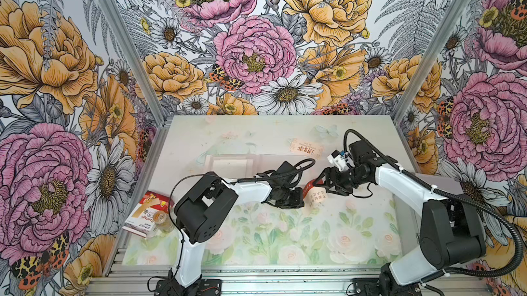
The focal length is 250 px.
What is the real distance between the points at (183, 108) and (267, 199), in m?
0.757
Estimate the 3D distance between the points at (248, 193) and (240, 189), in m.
0.035
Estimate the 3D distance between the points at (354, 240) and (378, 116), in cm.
67.9
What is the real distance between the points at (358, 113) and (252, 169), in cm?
64.1
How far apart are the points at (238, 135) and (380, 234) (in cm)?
71.2
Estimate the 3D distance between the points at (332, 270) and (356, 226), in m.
0.175
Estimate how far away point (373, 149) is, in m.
0.663
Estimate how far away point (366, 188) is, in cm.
75.6
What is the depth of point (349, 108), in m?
1.253
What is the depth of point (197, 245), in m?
0.552
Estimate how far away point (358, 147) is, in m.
0.753
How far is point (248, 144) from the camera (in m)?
1.137
